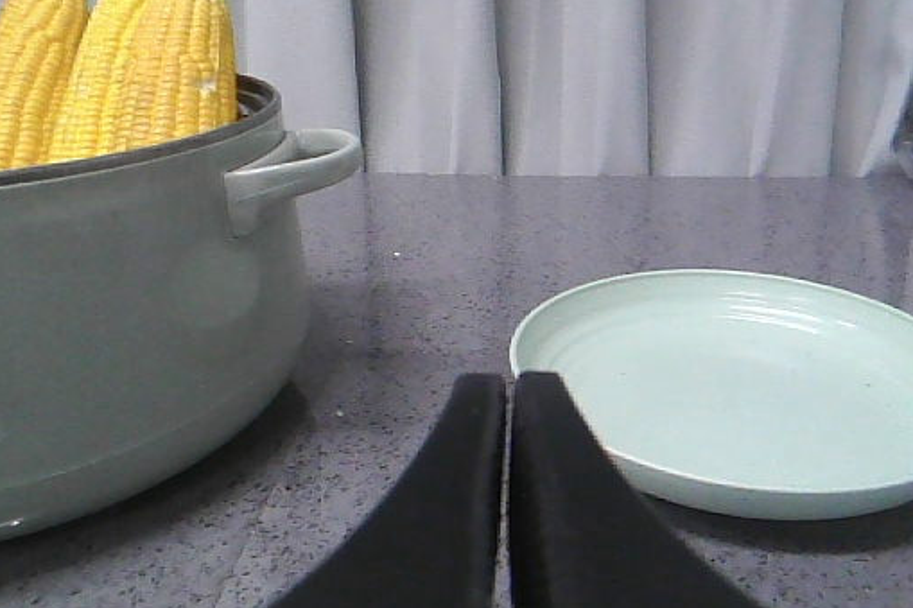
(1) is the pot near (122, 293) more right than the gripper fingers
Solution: No.
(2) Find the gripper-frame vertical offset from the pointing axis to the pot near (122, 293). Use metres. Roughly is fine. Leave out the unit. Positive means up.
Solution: -0.06
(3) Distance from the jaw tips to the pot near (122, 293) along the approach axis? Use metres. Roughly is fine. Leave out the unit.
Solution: 0.16
